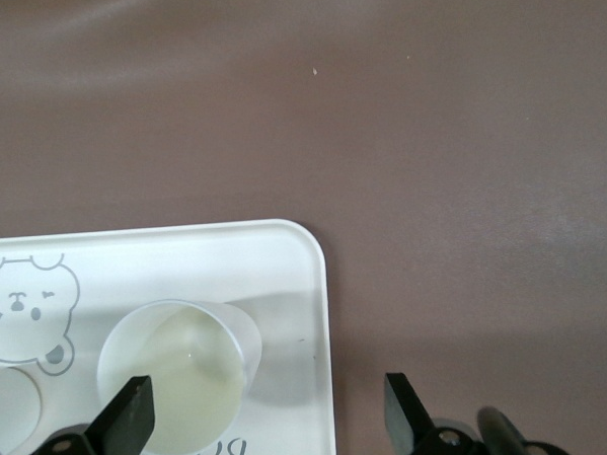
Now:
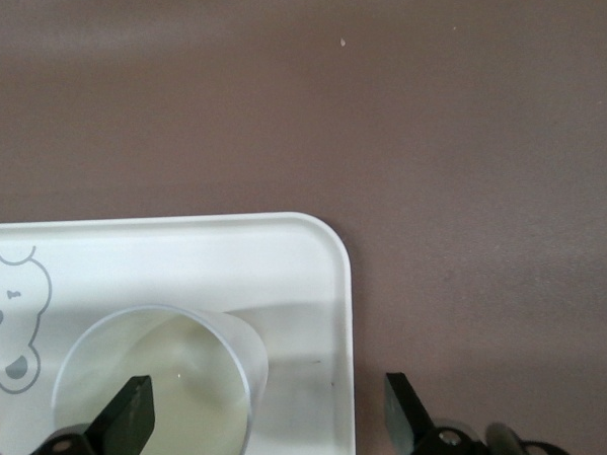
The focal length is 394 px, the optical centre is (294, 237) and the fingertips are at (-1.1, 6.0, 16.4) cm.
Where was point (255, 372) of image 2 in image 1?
[251, 350]
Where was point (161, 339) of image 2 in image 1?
[175, 326]
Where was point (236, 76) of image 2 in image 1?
[225, 103]
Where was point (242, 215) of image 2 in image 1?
[235, 222]
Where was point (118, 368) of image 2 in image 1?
[143, 349]
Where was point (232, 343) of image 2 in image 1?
[232, 327]
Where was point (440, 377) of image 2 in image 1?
[401, 349]
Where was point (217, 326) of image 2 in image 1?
[219, 315]
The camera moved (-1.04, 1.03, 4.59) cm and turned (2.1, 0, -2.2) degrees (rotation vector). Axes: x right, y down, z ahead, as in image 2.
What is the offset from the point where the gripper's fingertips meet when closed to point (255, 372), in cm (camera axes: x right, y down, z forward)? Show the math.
Match in image 1: (251, 350)
Lens distortion: small
Corrected for the turn = (251, 350) rotated by (-2.1, 0, 2.2) degrees = (246, 364)
Parallax in x = 246 − 255 = -9 px, too small to triangulate
Depth by eye ≈ 17.9 cm
Right of the camera = (x − centre x) × depth / focal length = (255 − 294) × 17.9 / 394 = -1.8 cm
Down from the camera = (y − centre y) × depth / focal length = (372 − 237) × 17.9 / 394 = 6.1 cm
From the fingertips = (right, down, depth) − fingertips = (-1.8, 6.1, 17.9) − (-1.1, 6.0, 16.4) = (-0.7, 0.1, 1.5) cm
If I closed now, would that point be between the fingertips? maybe
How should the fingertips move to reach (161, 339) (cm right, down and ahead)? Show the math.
Match in image 1: (175, 326)
Lens distortion: small
Corrected for the turn = (175, 326) rotated by (-2.1, 0, 2.2) degrees = (170, 337)
Parallax in x = 170 − 161 = 9 px, too small to triangulate
Depth by eye ≈ 21.0 cm
Right of the camera = (x − centre x) × depth / focal length = (161 − 294) × 21.0 / 394 = -7.1 cm
Down from the camera = (y − centre y) × depth / focal length = (339 − 237) × 21.0 / 394 = 5.4 cm
From the fingertips = (right, down, depth) − fingertips = (-7.1, 5.4, 21.0) − (-1.1, 6.0, 16.4) = (-6.0, -0.6, 4.6) cm
If I closed now, would that point be between the fingertips? no
